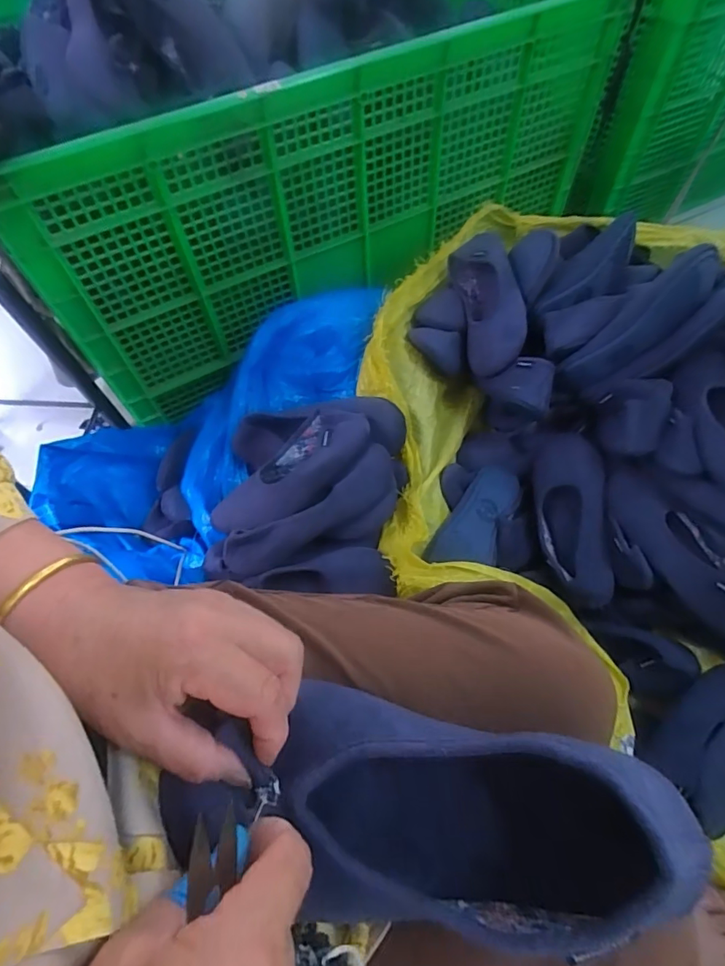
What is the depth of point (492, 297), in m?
0.730
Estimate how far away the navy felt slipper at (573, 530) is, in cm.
71.9
